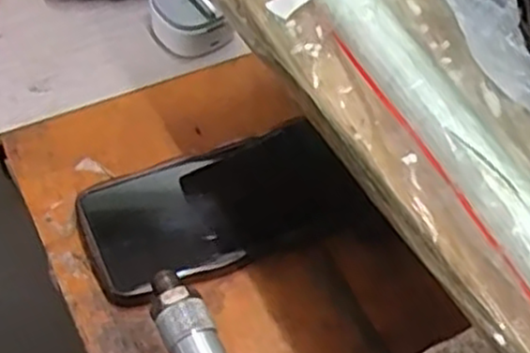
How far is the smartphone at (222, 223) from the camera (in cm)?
43.4
